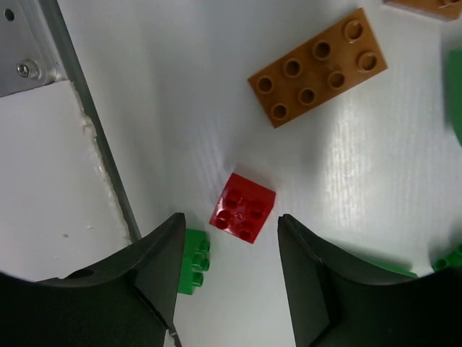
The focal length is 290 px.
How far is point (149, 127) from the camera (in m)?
0.18
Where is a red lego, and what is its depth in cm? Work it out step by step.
Position in the image: (246, 202)
Edges: (231, 233), (255, 183)
Span in the image = √((255 − 231)² + (233 − 183)²) = 55 px
Real span ≈ 3.5 cm
Distance = focal length × real span / span in the image = 290 × 3.5 / 55 = 18.5 cm
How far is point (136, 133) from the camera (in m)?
0.19
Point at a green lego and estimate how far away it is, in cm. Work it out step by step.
Position in the image: (196, 262)
Edges: (191, 294), (200, 230)
Span in the image = √((200 − 191)² + (294 − 230)²) = 65 px
Real span ≈ 4.3 cm
Distance = focal length × real span / span in the image = 290 × 4.3 / 65 = 19.2 cm
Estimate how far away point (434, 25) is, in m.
0.14
